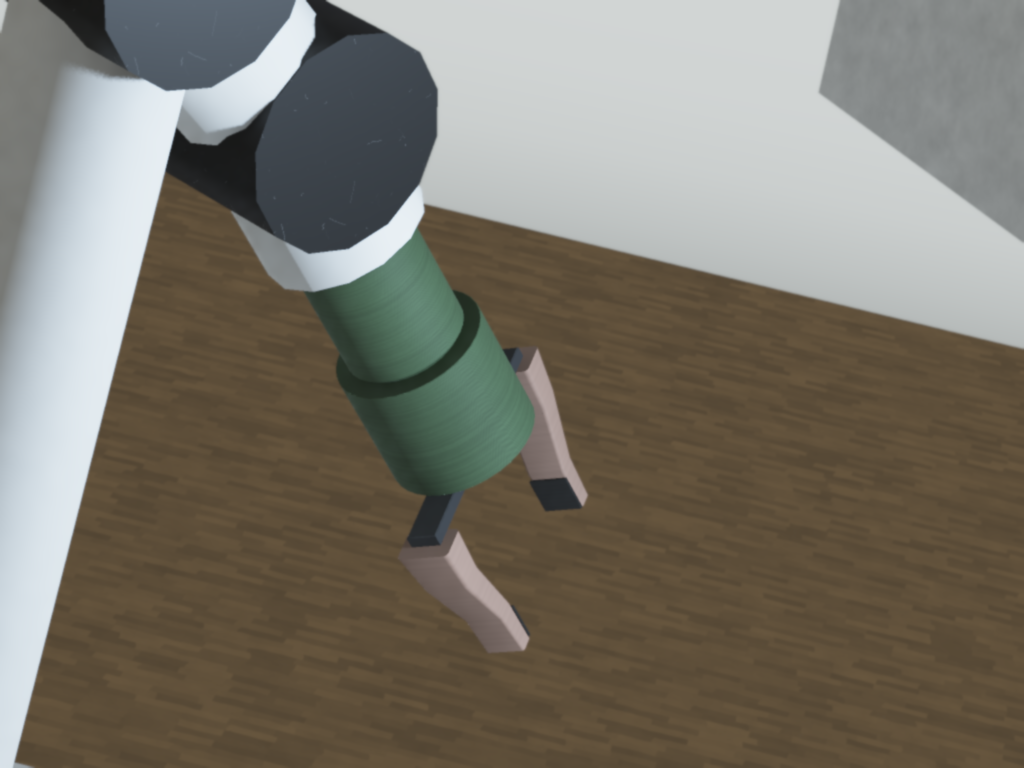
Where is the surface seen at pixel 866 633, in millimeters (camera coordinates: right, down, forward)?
(442, 311, 5099)

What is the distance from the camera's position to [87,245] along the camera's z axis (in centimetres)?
146.8

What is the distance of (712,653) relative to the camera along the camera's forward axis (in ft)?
16.239

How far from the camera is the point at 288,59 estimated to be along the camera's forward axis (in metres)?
1.531

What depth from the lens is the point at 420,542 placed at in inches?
66.04

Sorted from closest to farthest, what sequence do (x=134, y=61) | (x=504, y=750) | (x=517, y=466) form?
1. (x=134, y=61)
2. (x=504, y=750)
3. (x=517, y=466)

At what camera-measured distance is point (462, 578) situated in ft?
5.513

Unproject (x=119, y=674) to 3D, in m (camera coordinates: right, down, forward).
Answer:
(-0.440, 0.325, 4.578)

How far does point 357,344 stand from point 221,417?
146.30 inches

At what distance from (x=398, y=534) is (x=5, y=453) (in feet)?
11.875

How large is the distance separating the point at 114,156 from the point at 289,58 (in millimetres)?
102

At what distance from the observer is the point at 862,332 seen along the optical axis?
6171 millimetres

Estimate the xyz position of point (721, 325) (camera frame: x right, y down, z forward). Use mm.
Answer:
(311, -87, 6075)

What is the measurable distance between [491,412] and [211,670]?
2.995 m

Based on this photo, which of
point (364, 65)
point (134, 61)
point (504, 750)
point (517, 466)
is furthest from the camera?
point (517, 466)

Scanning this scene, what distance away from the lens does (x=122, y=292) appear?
1491 millimetres

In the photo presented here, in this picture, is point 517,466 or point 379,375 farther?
point 517,466

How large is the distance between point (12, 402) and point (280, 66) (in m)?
0.164

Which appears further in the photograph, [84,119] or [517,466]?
[517,466]

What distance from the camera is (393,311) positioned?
5.375 feet

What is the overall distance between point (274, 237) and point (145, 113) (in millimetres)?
157

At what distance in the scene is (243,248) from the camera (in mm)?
5982

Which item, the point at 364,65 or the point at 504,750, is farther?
the point at 504,750
